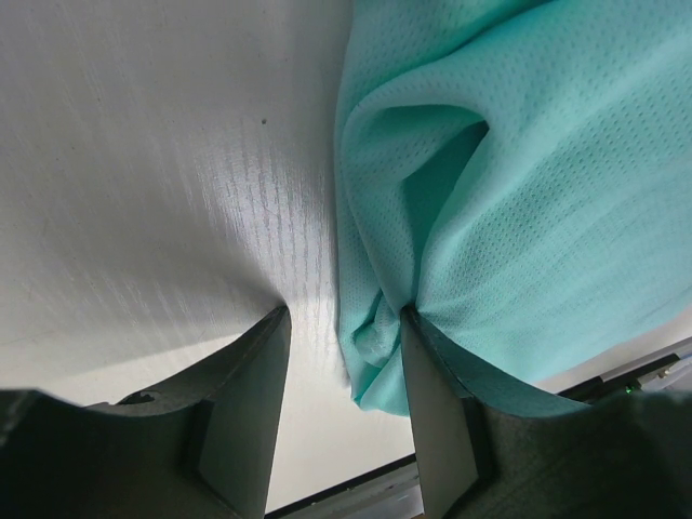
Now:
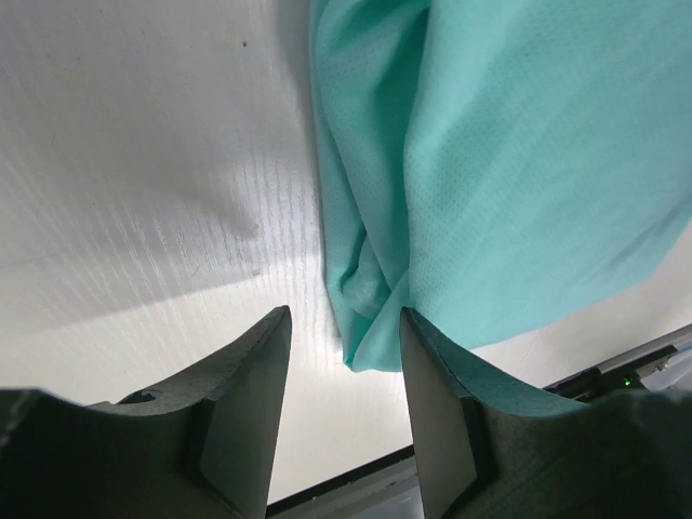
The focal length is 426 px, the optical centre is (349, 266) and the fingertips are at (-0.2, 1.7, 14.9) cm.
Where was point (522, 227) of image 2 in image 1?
[550, 306]
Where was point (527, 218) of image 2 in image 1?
[556, 300]
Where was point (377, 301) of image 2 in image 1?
[392, 352]
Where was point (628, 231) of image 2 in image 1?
[661, 298]
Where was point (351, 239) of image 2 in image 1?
[368, 300]
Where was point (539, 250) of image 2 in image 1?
[566, 323]
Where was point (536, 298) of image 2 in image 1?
[557, 358]
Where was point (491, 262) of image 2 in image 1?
[511, 331]
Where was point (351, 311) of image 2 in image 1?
[364, 362]
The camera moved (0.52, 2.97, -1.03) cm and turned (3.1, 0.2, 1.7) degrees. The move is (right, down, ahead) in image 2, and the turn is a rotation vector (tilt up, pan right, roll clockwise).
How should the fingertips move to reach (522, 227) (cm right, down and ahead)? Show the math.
Match in image 1: (550, 306)
Lens distortion: small
Without the rotation = (550, 306) rotated by (-3.1, -0.2, -1.7) degrees = (551, 323)
Disparity in y = 323 − 227 = 96 px
Pixels from centre = 323 − 266 = 57 px
Depth = (focal length × move down − pixels from centre × move ahead) ÷ disparity = (426 × 2.97 − 57 × (-1.03)) ÷ 96 = (1265.22 − (-58.71)) ÷ 96 = 1323.93 ÷ 96 = 13.8 cm
Right of the camera = (x − centre x) × depth ÷ focal length = (522 − 349) × 13.8 ÷ 426 = 5.6 cm
Down from the camera = (y − centre y) × depth ÷ focal length = (227 − 266) × 13.8 ÷ 426 = -1.3 cm
From the fingertips = (right, down, depth) − fingertips = (5.6, -1.3, 13.8) − (-0.2, 1.7, 14.9) = (5.8, -3.0, -1.1) cm
Would closing now pinch that exact spot? no
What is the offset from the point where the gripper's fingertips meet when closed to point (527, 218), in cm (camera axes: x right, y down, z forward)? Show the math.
Match in image 1: (556, 300)
Lens distortion: small
Without the rotation = (556, 300) rotated by (-3.1, -0.2, -1.7) degrees = (557, 317)
Disparity in y = 317 − 218 = 99 px
Pixels from centre = 317 − 266 = 51 px
Depth = (focal length × move down − pixels from centre × move ahead) ÷ disparity = (426 × 2.97 − 51 × (-1.03)) ÷ 99 = (1265.22 − (-52.53)) ÷ 99 = 1317.75 ÷ 99 = 13.3 cm
Right of the camera = (x − centre x) × depth ÷ focal length = (527 − 349) × 13.3 ÷ 426 = 5.6 cm
Down from the camera = (y − centre y) × depth ÷ focal length = (218 − 266) × 13.3 ÷ 426 = -1.5 cm
From the fingertips = (right, down, depth) − fingertips = (5.6, -1.5, 13.3) − (-0.2, 1.7, 14.9) = (5.8, -3.2, -1.6) cm
Would closing now pinch that exact spot? no
